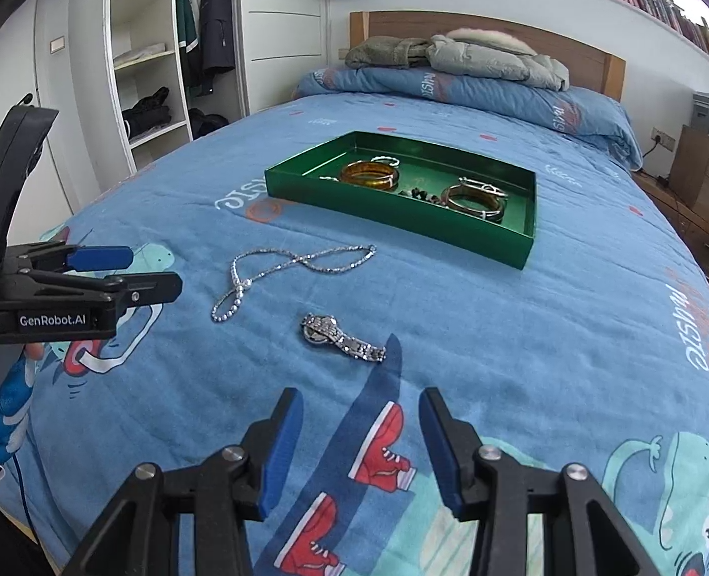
From this vantage point, how far off is point (236, 212)? Answer: 33.5 centimetres
Is it point (199, 147) or point (459, 382) that's closer to the camera? Answer: point (459, 382)
Which one is more distant from the lens: point (592, 262) or point (396, 454)? Answer: point (592, 262)
What's the range from the camera to point (409, 511)? Answer: 12.1 centimetres
